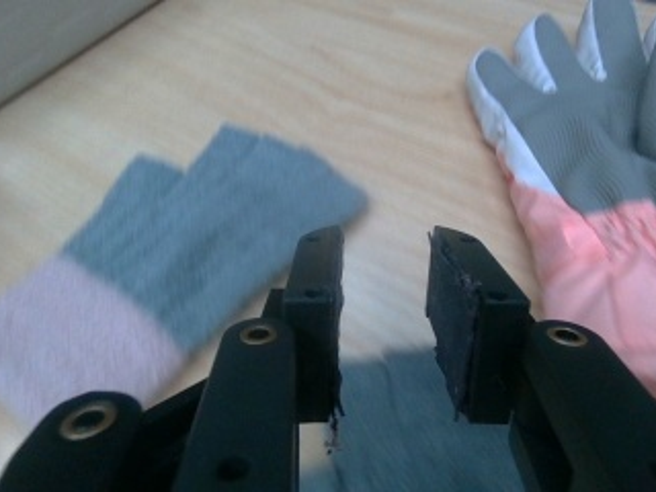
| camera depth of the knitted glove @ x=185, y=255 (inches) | 7.4 |
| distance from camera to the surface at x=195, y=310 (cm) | 17.2 |
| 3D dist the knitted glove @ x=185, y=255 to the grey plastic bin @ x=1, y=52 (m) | 0.191 |
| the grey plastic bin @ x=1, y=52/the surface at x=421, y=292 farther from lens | grey plastic bin @ x=1, y=52 |
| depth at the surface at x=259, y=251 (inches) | 7.3 |
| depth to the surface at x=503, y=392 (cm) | 7.7 |
